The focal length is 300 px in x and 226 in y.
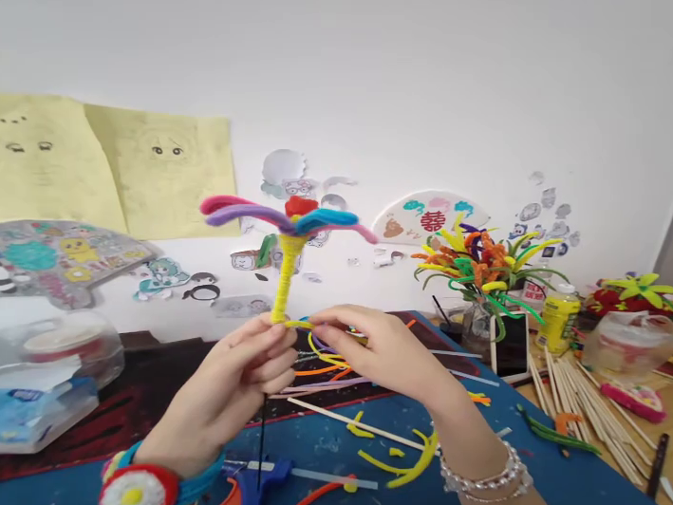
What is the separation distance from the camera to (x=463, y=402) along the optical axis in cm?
21.3

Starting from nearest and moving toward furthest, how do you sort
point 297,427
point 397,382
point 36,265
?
point 397,382, point 297,427, point 36,265

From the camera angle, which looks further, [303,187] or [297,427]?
[303,187]

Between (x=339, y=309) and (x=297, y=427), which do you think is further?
(x=297, y=427)

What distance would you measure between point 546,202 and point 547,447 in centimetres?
76.1

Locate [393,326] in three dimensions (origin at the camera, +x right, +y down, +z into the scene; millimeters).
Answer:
(46, 77, 234)

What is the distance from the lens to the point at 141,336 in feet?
2.306

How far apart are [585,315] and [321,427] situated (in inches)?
32.40

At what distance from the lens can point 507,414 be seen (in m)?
0.430

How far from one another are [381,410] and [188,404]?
34.7 centimetres

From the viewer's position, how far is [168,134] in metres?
0.567

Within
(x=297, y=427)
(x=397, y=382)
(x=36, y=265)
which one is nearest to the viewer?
(x=397, y=382)

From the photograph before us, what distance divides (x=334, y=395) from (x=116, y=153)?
2.167ft

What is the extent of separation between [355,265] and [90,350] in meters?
0.515

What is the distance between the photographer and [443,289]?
0.775 metres

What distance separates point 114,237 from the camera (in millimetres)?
604

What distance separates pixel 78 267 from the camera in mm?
612

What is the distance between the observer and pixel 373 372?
22.4cm

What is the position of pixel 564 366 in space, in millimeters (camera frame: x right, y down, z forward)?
(472, 312, 580)

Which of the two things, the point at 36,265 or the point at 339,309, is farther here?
the point at 36,265

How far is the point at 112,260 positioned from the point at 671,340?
1.048 m

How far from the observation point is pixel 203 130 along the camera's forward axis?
1.878 feet

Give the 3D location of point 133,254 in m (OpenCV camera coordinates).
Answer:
(-0.393, 0.005, 0.620)
